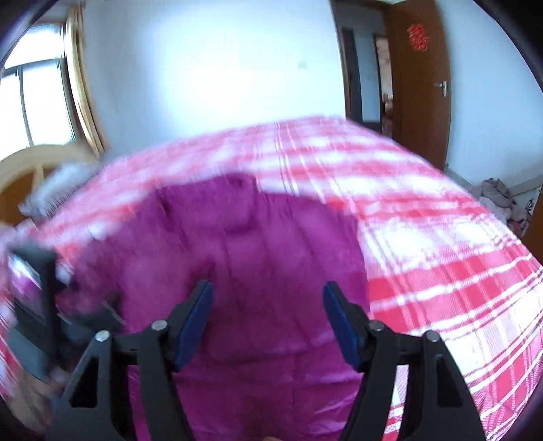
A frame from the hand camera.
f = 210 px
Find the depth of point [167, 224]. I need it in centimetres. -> About 31.0 centimetres
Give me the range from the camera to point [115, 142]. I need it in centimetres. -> About 172.3 centimetres
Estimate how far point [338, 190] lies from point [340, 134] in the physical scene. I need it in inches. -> About 21.7 inches
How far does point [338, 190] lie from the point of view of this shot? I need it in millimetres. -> About 387 millimetres
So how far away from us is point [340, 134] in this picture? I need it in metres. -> About 0.785 metres
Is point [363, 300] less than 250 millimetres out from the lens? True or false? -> True
